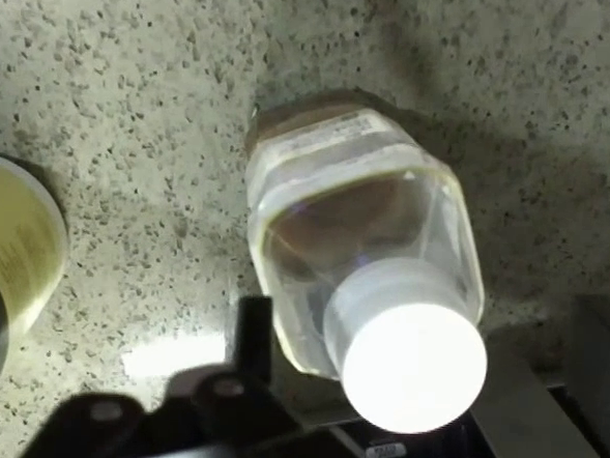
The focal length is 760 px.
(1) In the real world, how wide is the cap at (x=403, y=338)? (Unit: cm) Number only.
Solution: 3.0
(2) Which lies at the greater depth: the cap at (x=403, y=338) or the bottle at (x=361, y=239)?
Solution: bottle
